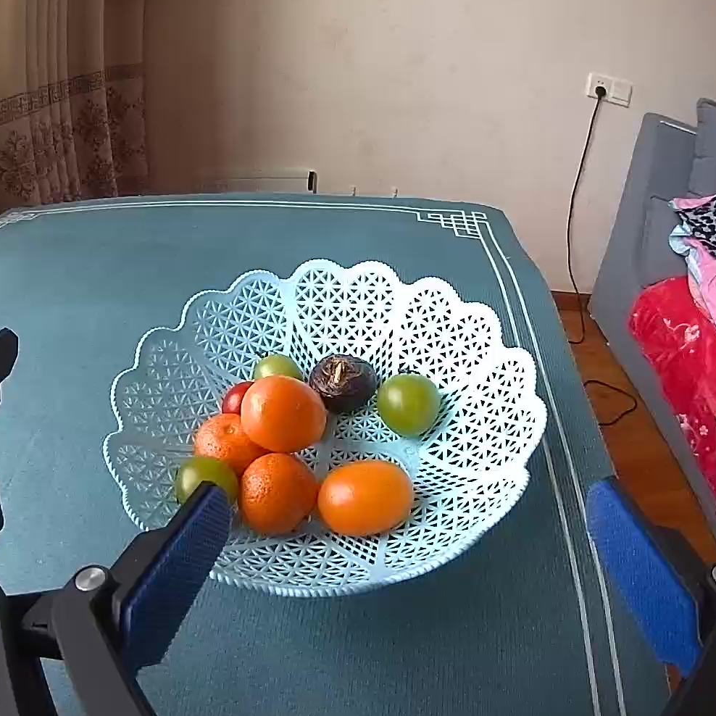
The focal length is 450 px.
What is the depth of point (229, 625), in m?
0.16
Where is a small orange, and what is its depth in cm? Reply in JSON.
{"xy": [277, 487], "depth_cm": 18.1}
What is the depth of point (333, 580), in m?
0.15
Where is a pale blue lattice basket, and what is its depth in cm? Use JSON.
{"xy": [467, 467], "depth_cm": 21.6}
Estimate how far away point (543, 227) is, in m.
1.55
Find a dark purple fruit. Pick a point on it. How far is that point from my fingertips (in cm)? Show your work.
Where the fingertips would meet: at (411, 478), depth ~ 12.9 cm
Dark purple fruit: at (341, 379), depth ~ 24.8 cm
Forward = object depth - fingertip depth = 24.8 - 12.9 = 11.9 cm
Right of the fingertips ~ -3.8 cm
Down from the fingertips ~ -2.3 cm
Straight-line distance = sqrt(forward**2 + right**2 + down**2) = sqrt(11.9**2 + (-3.8)**2 + (-2.3)**2) = 12.7 cm
